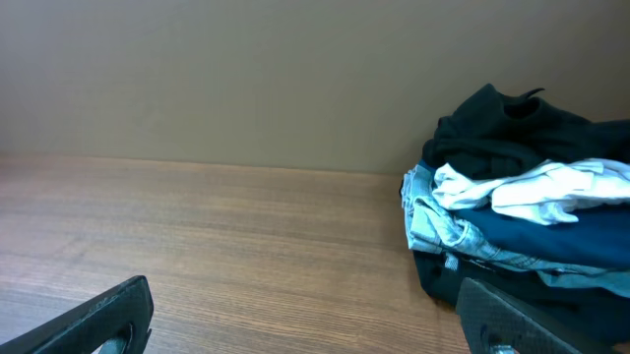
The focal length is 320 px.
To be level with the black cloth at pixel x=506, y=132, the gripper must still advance 27.2 cm.
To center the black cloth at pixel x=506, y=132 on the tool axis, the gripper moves 21.5 cm to the right and 3.1 cm down.
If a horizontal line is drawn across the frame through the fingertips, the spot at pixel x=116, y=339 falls below it.
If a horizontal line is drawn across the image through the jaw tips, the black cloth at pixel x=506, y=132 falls above it.
